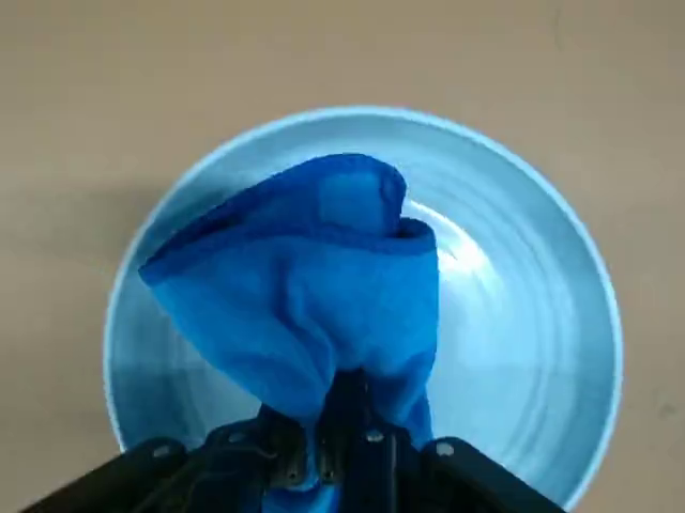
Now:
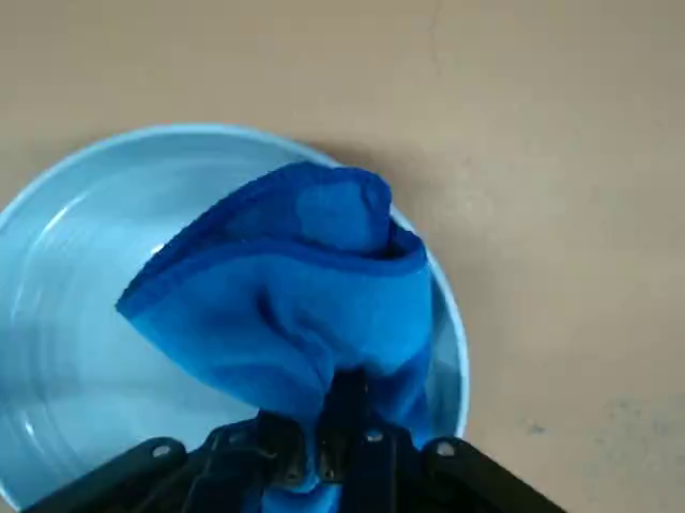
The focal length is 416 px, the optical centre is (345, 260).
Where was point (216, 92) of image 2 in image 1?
[351, 85]
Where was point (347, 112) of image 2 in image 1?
[477, 101]
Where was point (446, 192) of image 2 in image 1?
[572, 175]
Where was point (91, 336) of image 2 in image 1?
hidden
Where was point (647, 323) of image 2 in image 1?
out of view
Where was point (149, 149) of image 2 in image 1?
[303, 135]
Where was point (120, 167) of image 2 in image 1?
[271, 154]
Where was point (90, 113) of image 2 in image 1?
[227, 109]
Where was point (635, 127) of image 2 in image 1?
out of view
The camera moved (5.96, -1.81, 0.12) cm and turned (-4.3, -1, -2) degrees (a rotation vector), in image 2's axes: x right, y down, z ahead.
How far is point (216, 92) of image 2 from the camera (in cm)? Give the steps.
Same point in image 1: (351, 85)
Lens distortion: small
Corrected for the turn = (351, 85) rotated by (4.3, 1, 2) degrees = (365, 47)
Shift in x = 365 - 216 = 149 px
Pixels from centre = 365 - 345 = 20 px
Depth = (focal length × move right - pixels from centre × move ahead) / shift = (416 × 5.96 - 20 × 0.12) / 149 = (2479.36 - 2.4) / 149 = 2476.96 / 149 = 16.6 cm
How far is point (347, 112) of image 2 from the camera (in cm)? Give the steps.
Same point in image 1: (477, 101)
Lens distortion: small
Corrected for the turn = (477, 101) rotated by (4.3, 1, 2) degrees = (496, 68)
Shift in x = 496 - 347 = 149 px
Pixels from centre = 496 - 345 = 151 px
Depth = (focal length × move right - pixels from centre × move ahead) / shift = (416 × 5.96 - 151 × 0.12) / 149 = (2479.36 - 18.12) / 149 = 2461.24 / 149 = 16.5 cm
